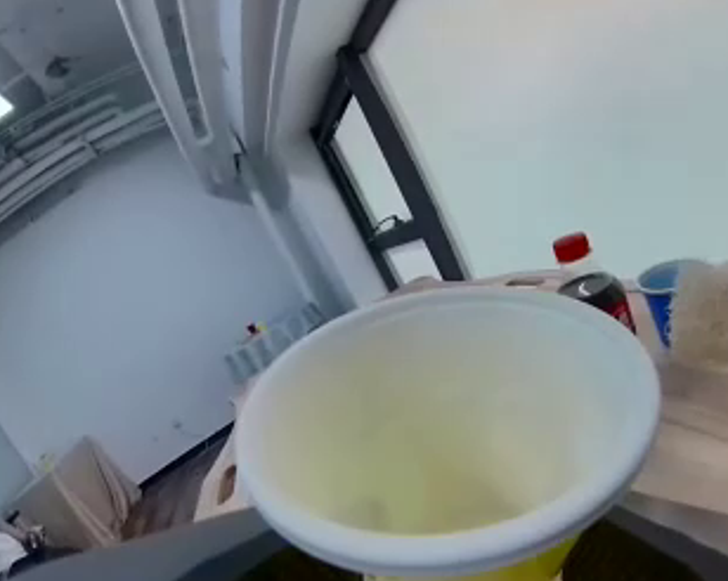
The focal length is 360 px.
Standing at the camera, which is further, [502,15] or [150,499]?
[150,499]

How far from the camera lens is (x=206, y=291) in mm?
3133

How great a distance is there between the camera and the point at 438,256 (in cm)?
167.3

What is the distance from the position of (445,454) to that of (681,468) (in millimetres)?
222

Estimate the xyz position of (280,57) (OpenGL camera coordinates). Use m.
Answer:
(-0.404, 1.007, -1.469)

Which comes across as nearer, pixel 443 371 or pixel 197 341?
pixel 443 371

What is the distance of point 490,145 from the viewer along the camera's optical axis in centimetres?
112.6

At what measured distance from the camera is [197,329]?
10.177ft

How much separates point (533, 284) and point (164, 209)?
3270 mm

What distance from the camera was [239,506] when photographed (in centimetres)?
46.6

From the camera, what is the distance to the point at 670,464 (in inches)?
6.91

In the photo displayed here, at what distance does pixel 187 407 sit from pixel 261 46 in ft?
9.22

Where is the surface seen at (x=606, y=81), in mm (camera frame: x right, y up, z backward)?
(535, 514, -654)

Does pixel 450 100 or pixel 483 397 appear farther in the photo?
pixel 450 100

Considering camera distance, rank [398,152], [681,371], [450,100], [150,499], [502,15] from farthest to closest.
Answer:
1. [150,499]
2. [398,152]
3. [450,100]
4. [502,15]
5. [681,371]

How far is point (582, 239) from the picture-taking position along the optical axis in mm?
244

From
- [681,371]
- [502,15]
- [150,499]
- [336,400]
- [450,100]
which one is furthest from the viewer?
[150,499]

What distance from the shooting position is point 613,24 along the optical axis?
0.57m

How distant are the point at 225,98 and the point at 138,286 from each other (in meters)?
1.87

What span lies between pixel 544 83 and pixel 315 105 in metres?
1.51

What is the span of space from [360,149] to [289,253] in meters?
1.19

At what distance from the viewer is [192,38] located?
1.31 m

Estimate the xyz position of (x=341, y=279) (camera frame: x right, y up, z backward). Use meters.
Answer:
(-0.155, 0.073, -2.499)
